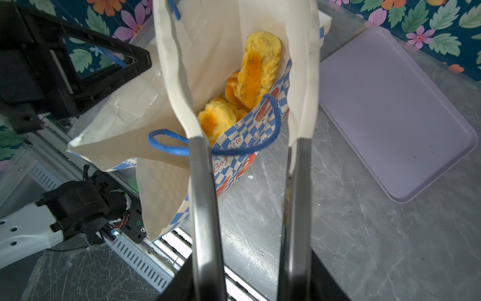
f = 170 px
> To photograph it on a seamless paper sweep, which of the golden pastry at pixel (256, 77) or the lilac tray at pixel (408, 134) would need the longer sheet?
the lilac tray
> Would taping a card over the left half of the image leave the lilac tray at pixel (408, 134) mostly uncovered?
yes
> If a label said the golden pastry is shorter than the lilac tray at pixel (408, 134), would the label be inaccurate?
no
